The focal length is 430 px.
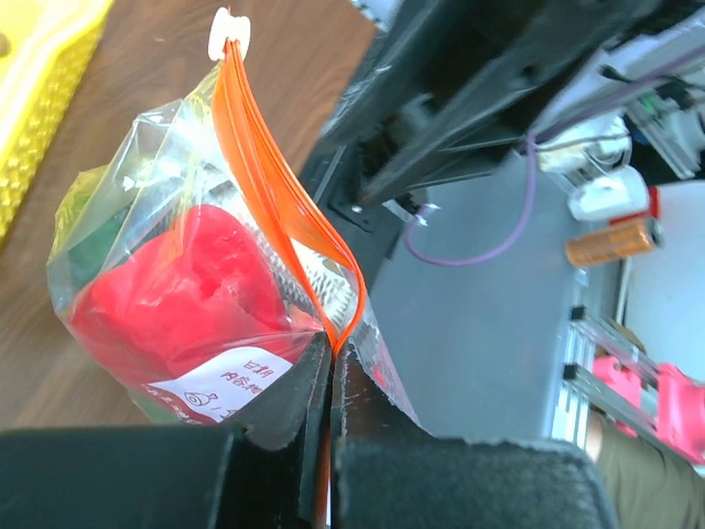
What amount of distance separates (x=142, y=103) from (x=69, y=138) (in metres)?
0.081

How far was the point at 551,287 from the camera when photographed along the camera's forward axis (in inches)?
29.97

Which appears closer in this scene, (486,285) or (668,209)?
(486,285)

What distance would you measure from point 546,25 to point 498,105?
0.100 feet

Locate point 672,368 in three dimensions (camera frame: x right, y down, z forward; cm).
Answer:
(63.4, 20.4, 86.0)

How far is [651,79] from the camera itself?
2.010 ft

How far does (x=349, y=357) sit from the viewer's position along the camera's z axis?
0.118 m

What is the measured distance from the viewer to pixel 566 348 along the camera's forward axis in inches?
29.38

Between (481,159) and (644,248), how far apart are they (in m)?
0.631

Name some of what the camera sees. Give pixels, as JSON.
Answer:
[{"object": "orange zipper", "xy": [275, 198]}]

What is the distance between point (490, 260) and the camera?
2.247 feet

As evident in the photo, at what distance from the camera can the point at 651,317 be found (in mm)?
2346

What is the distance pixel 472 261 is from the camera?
0.657 meters

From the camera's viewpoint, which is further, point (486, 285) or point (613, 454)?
point (613, 454)

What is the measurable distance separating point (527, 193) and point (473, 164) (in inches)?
24.57

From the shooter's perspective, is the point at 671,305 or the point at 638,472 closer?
the point at 638,472

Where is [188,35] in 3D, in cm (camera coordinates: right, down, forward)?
(-19.5, -26.5, 48.5)

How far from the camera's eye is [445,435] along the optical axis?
552 mm
